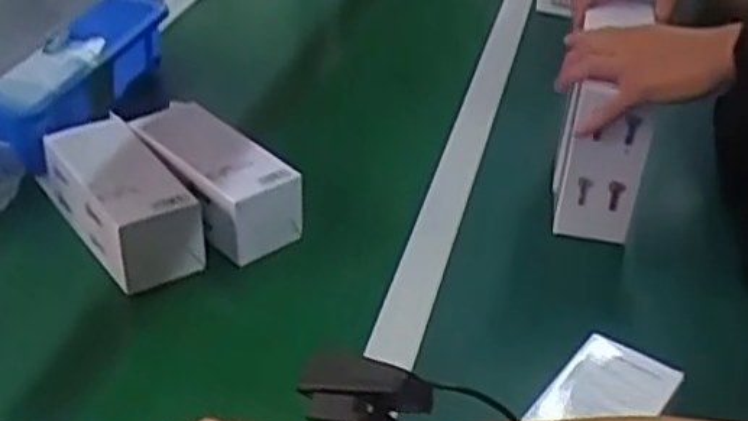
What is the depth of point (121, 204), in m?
0.73
